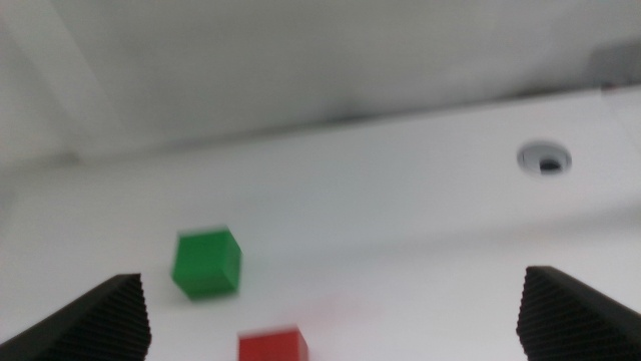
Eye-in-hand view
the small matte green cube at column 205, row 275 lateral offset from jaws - 11.6 cm left
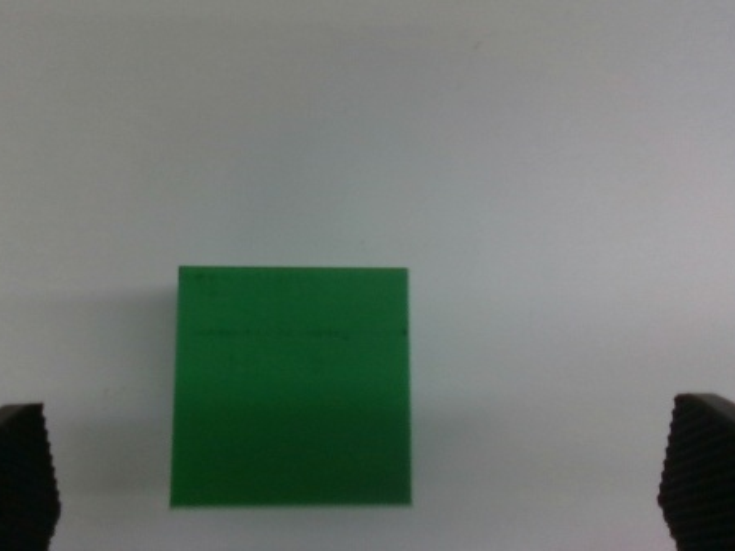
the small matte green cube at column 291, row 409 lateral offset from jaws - 1.4 cm left
